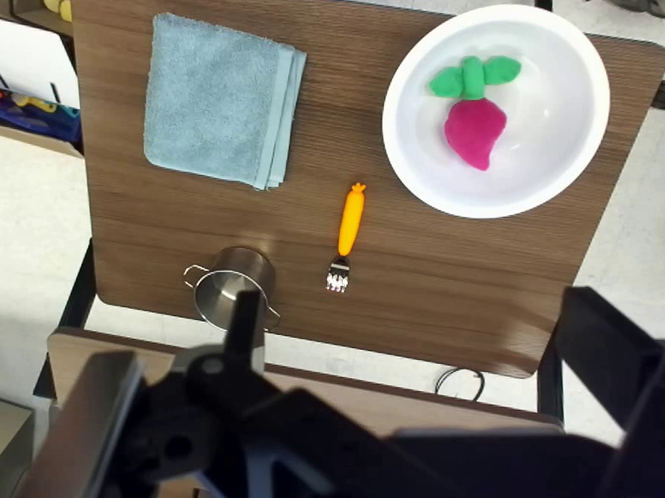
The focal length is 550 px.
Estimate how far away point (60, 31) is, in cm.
102.4
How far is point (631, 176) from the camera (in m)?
1.295
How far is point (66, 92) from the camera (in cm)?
116.0
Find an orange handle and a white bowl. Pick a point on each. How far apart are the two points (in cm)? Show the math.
Orange handle: pixel (351, 220), depth ≈ 65.7 cm
White bowl: pixel (559, 150), depth ≈ 54.8 cm
Offset in the image plane ≈ 21.2 cm
Depth offset = 65.7 − 54.8 = 10.9 cm
Straight-line distance = √(offset in the image plane² + depth offset²) = √(21.2² + 10.9²) = 23.8 cm
